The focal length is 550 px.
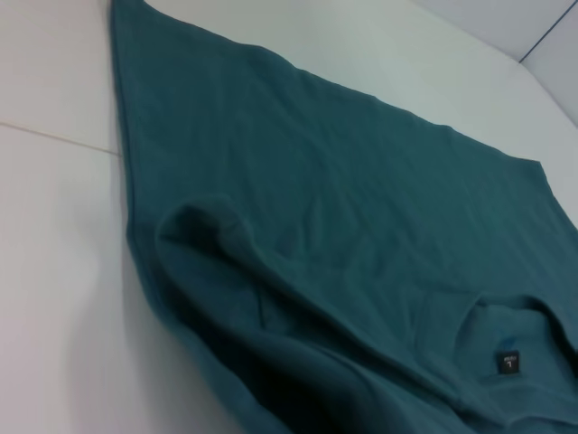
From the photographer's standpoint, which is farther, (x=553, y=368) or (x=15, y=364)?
(x=553, y=368)

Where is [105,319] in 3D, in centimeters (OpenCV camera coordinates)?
(-7.6, 4.3, 23.8)

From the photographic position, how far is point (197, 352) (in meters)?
0.244

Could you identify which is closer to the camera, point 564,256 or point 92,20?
point 92,20

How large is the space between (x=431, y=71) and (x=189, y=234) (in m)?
0.537

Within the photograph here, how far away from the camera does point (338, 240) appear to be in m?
0.365

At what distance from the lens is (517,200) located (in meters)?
0.581

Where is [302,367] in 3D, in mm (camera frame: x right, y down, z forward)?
(10, 70, 262)

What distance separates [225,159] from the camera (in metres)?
0.357

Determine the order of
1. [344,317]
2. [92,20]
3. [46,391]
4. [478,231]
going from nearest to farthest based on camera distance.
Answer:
[46,391] → [344,317] → [92,20] → [478,231]

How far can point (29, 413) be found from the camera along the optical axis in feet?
0.651

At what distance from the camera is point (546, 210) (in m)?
0.606

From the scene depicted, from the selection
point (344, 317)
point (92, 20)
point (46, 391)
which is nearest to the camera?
point (46, 391)

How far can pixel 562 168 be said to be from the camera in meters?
0.751

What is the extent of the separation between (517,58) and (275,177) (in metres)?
0.848

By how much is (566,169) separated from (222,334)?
0.661 metres

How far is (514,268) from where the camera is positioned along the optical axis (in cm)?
47.3

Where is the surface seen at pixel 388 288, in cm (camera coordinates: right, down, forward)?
(6.9, 4.4, 35.8)

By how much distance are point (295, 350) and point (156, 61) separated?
0.233 m

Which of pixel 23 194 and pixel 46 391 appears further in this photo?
pixel 23 194

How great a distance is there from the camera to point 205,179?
0.333 metres

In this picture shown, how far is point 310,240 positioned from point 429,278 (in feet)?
0.333

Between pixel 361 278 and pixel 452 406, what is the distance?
89 mm
